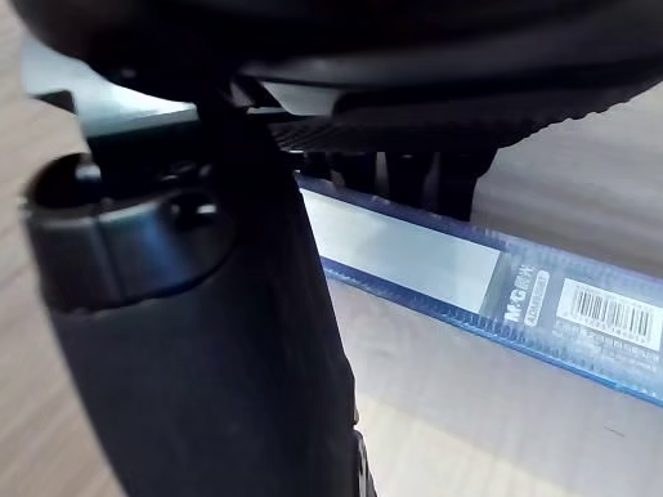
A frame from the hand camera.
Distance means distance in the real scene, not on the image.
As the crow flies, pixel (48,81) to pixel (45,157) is 8.9 cm.
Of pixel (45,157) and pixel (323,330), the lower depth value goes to pixel (323,330).
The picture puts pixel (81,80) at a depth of 5.0 cm.
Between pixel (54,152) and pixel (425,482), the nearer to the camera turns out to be pixel (54,152).
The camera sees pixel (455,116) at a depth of 5.9 cm.
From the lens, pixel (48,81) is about 5.1 cm away.
